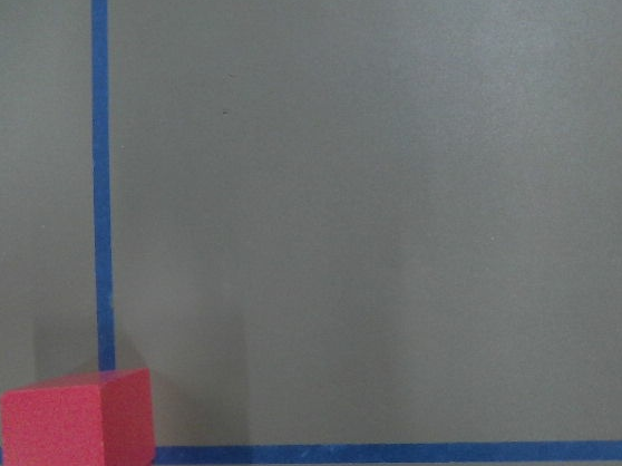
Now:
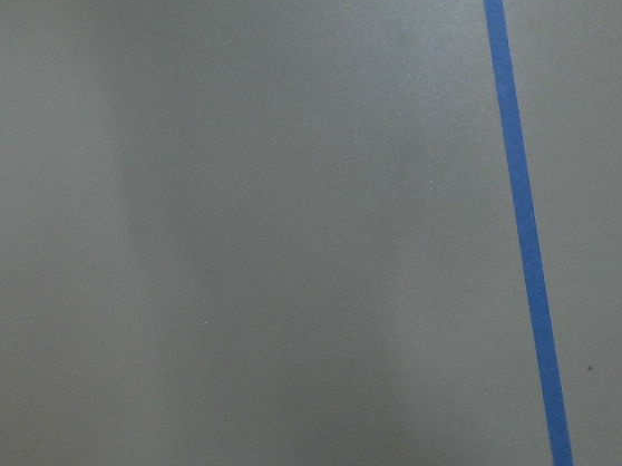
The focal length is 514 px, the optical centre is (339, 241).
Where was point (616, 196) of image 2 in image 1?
out of view
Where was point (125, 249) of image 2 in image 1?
[397, 155]
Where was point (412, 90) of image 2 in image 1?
out of view
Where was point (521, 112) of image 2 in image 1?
out of view
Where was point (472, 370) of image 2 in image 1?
out of view
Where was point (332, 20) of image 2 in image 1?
out of view
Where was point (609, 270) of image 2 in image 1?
out of view
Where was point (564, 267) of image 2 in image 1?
out of view
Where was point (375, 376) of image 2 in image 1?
out of view
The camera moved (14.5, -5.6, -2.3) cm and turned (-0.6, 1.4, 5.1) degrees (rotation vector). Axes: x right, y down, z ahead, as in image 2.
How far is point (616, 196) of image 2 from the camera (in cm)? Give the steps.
In image 1: out of view, so can't triangulate
Estimated depth ≈ 27.5 cm
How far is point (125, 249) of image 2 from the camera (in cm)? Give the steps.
In image 1: (397, 155)
Lens distortion: small
With the camera's turn undone = (397, 155) rotated by (0.6, -1.4, -5.1) degrees = (376, 145)
Shift in x = 376 - 125 = 251 px
Pixels from centre = 376 - 339 = 37 px
Depth = (focal length * move right - pixels from centre * move ahead) / shift = (514 * 14.5 - 37 * (-2.3)) / 251 = (7453 - (-85.1)) / 251 = 7538.1 / 251 = 30.0 cm
